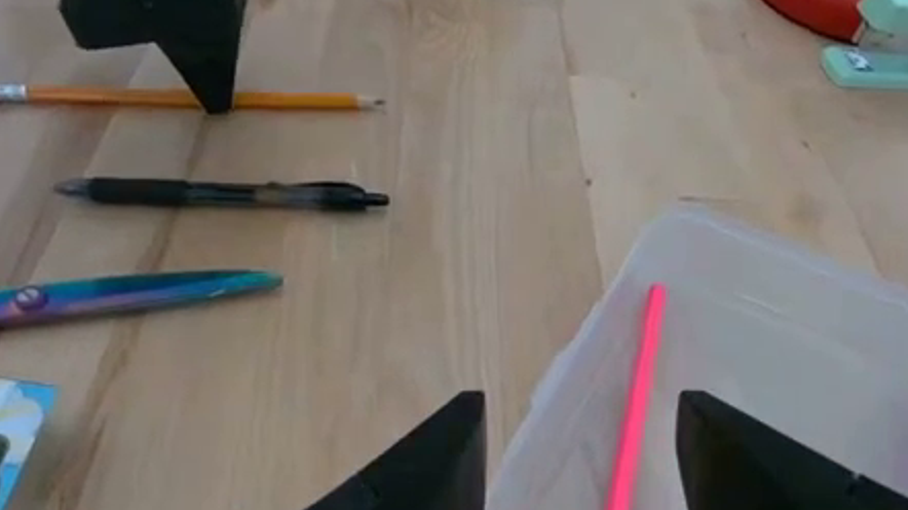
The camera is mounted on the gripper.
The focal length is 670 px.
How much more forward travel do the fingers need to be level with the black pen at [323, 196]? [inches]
8.0 in from the fingertips.
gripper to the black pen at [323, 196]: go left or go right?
Should be left.
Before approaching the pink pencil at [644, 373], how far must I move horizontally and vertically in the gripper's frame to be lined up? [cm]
It's 4.0 cm right and 6.3 cm down.
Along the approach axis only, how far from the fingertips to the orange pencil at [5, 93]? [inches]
The orange pencil at [5, 93] is 9.4 in ahead.
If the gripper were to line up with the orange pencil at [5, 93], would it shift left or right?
Left for the orange pencil at [5, 93].
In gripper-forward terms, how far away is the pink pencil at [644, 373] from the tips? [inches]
Still 5.6 in.
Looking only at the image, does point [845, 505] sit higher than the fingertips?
No.
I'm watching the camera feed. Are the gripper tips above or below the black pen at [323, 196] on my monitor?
The gripper tips appear below the black pen at [323, 196] in the image.
